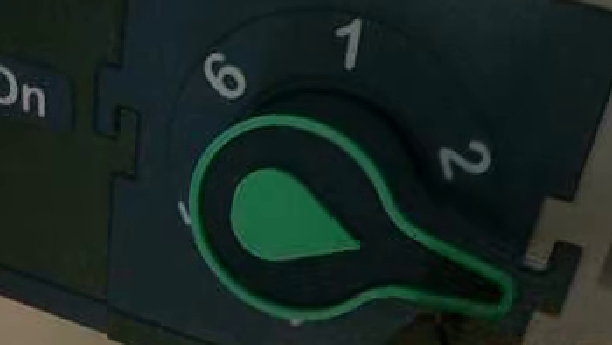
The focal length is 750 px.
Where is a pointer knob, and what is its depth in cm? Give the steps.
Location: (301, 223)
Opposite edges: (257, 309), (418, 179)
Size in pixels = sqrt((418 - 257)^2 + (309 - 179)^2) = 207 px
Real size: about 4.1 cm
Depth = focal length * real size / size in pixels = 750 * 4.1 / 207 = 14.9 cm
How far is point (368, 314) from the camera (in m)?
0.167
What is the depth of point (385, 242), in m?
0.137
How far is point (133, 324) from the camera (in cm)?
18.6
